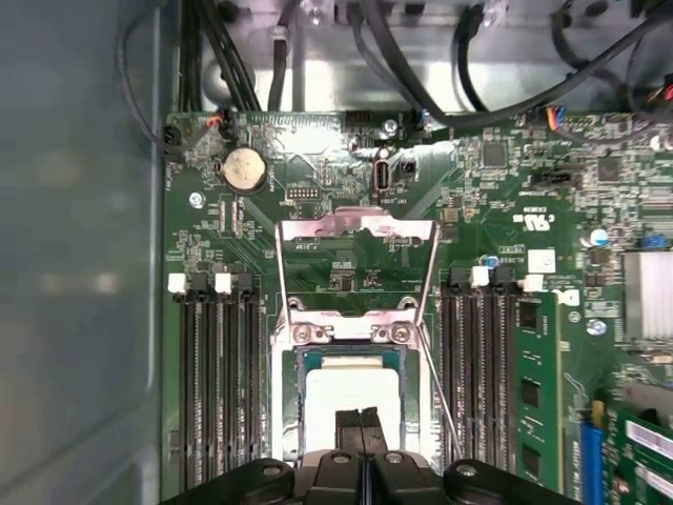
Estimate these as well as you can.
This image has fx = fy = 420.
Question: Tell me if pixel (264,183) is nearer to the camera than 9 centimeters. (Y/N)
Answer: N

Question: Please compare pixel (92,380) and pixel (607,385) and say which is nearer to the camera.
Answer: Pixel (92,380)

Question: need distance pixel (264,183) to pixel (92,380)
Measure in centimetres.
Answer: Approx. 11.1 centimeters

Question: Give me the range from the camera to pixel (629,489). Measure in centimetres.
Answer: Approx. 17.3 centimeters

Question: In this photo, does pixel (62,189) lie less than 20 centimeters from the point the shot was taken from? (Y/N)
Answer: Y

